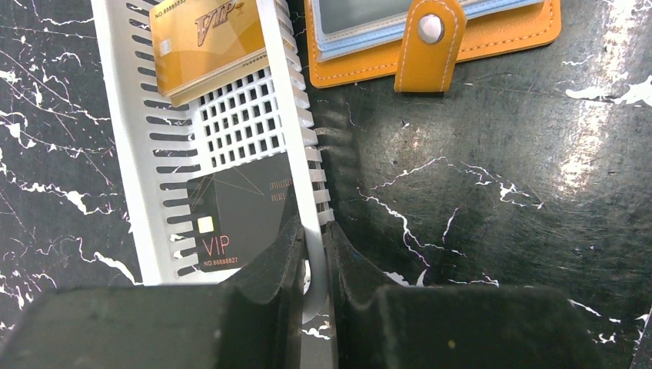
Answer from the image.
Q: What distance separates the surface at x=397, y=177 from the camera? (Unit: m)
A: About 0.155 meters.
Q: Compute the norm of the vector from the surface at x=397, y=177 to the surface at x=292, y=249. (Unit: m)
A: About 0.071 meters.
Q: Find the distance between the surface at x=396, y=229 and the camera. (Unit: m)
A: About 0.156 meters.
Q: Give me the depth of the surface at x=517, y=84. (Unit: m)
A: About 0.132 meters.
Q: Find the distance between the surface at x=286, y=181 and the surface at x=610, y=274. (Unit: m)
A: About 0.141 meters.
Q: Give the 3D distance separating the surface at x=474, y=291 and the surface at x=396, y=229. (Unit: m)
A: About 0.125 meters.
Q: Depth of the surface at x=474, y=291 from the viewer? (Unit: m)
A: About 0.033 meters.
